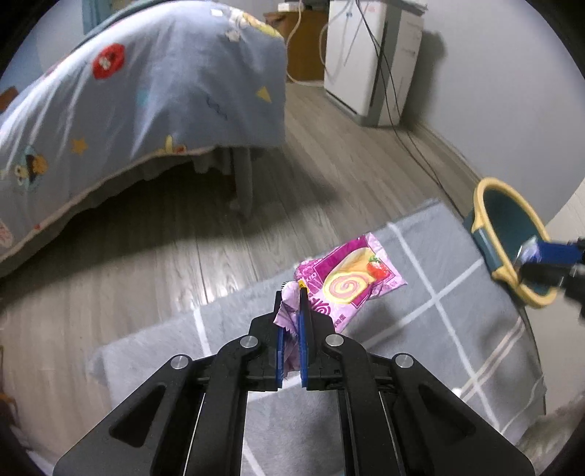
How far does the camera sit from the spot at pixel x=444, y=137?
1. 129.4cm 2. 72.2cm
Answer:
2
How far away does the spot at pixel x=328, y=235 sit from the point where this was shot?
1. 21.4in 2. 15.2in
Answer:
1
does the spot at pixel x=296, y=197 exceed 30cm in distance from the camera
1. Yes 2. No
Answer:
1
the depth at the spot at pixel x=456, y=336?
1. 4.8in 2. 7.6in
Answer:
2
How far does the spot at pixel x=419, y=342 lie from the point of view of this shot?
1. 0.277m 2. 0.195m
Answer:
2
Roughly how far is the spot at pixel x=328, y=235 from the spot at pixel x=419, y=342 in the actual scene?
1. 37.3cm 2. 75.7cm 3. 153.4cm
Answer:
1
